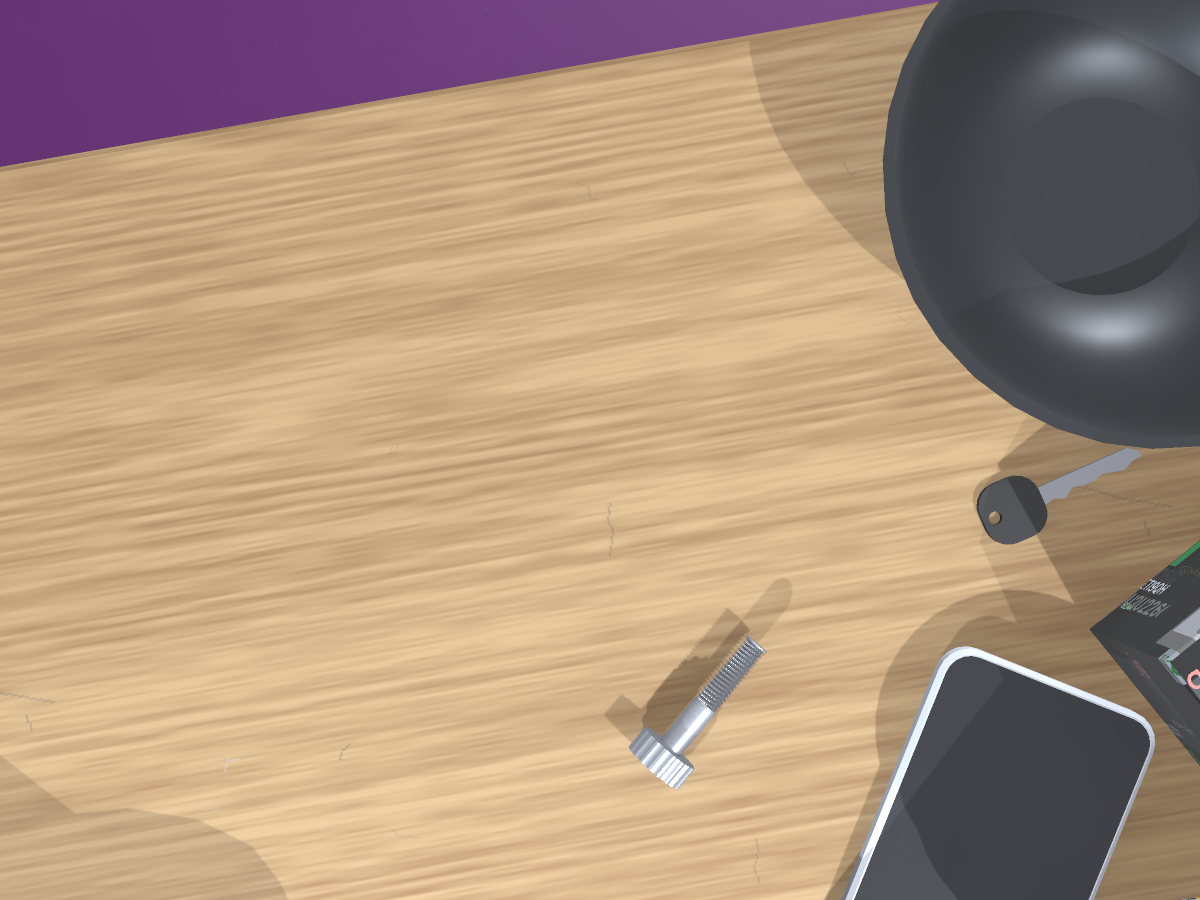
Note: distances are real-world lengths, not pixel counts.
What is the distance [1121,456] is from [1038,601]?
0.050m

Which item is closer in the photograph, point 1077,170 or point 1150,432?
point 1150,432

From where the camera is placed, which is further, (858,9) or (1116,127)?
(858,9)

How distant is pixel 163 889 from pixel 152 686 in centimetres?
6.2

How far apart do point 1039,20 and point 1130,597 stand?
17.3 cm

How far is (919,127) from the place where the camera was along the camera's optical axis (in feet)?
1.602

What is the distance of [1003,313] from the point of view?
50.7 cm

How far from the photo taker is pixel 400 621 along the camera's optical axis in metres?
0.521

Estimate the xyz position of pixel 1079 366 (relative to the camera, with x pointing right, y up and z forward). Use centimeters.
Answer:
(14.0, 2.4, 50.2)

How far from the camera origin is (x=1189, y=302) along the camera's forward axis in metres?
0.512

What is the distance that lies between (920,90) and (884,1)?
0.803 meters

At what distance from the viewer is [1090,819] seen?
513 mm

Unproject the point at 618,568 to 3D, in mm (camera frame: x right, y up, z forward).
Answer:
(6, -36, 520)

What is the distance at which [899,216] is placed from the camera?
474mm

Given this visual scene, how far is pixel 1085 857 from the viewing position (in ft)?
1.685

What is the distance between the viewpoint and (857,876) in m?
0.515

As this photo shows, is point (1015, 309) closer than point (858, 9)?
Yes
